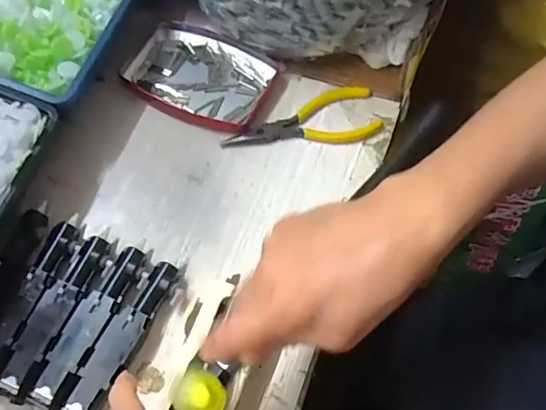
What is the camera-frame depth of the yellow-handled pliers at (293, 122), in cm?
41.6
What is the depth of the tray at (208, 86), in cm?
43.2
